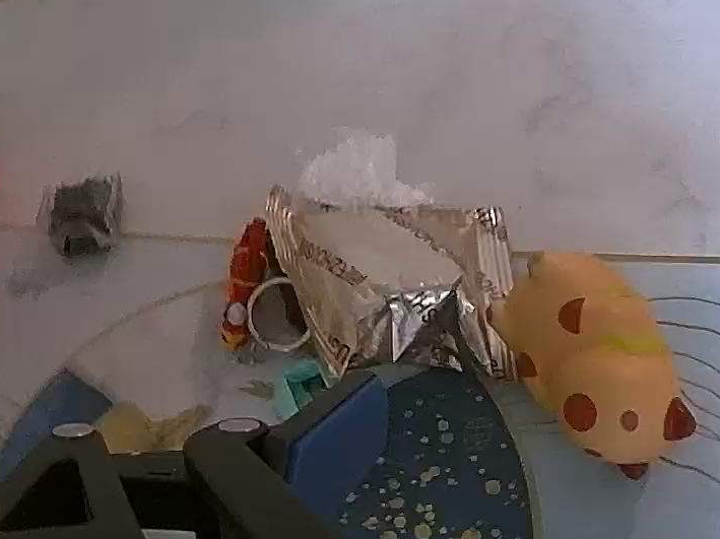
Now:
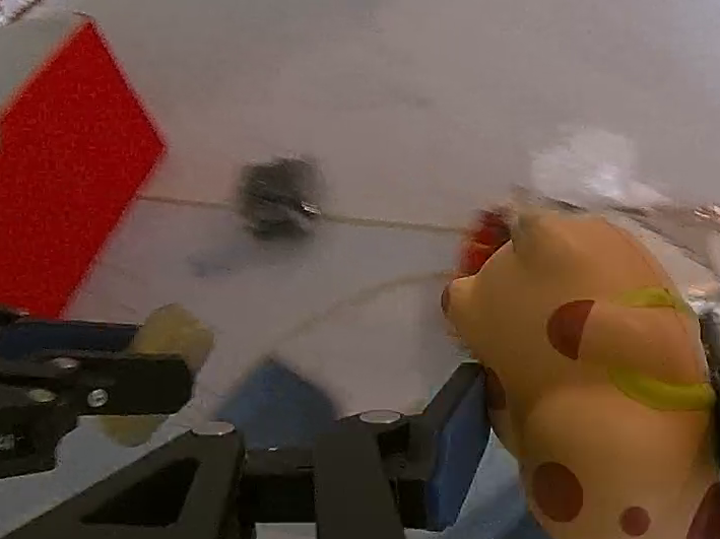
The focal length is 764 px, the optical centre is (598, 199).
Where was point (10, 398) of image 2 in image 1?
moved
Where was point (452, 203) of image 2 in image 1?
[238, 215]
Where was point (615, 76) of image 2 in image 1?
[407, 89]
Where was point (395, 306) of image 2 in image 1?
[178, 315]
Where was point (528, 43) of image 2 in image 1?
[329, 61]
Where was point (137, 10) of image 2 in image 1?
out of view
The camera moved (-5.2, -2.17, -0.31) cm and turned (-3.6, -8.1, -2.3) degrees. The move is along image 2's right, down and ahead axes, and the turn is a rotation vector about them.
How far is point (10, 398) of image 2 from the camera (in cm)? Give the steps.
Match in image 1: it moved, so can't triangulate
Depth by eye: about 13.0 cm
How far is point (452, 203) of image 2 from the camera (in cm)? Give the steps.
Match in image 1: (238, 215)
Lens distortion: too large to triangulate
Depth by eye: about 35.7 cm
